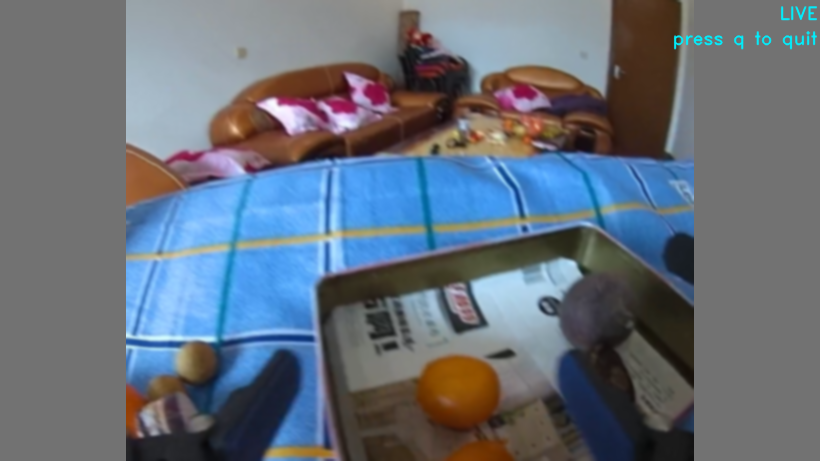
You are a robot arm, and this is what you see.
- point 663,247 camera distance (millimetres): 240
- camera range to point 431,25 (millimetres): 3743
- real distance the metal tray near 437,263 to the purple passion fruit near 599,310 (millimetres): 101
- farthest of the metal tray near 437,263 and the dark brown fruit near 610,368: metal tray
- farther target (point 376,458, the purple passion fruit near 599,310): purple passion fruit near 599,310
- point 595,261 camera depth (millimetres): 227
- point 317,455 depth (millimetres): 132
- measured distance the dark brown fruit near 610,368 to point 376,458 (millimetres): 124
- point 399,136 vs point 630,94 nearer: point 399,136
